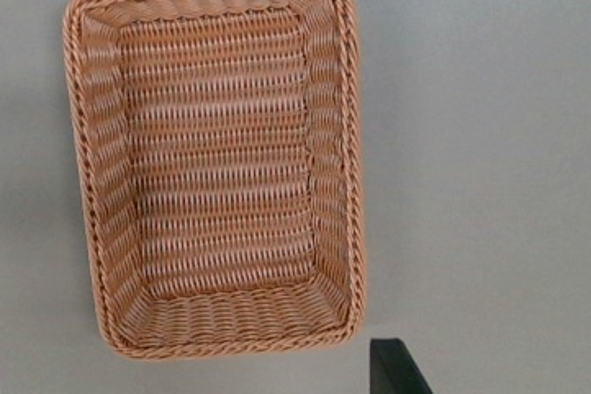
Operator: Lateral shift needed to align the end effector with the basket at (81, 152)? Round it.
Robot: Left: 11 centimeters.
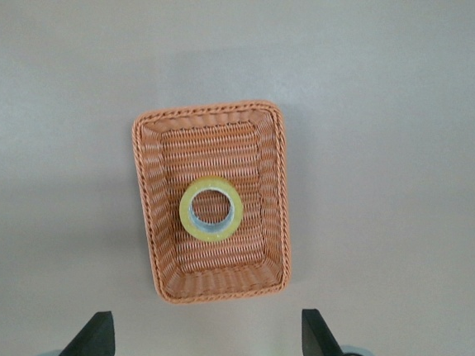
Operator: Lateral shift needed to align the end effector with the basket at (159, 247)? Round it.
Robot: Left: 11 centimeters.
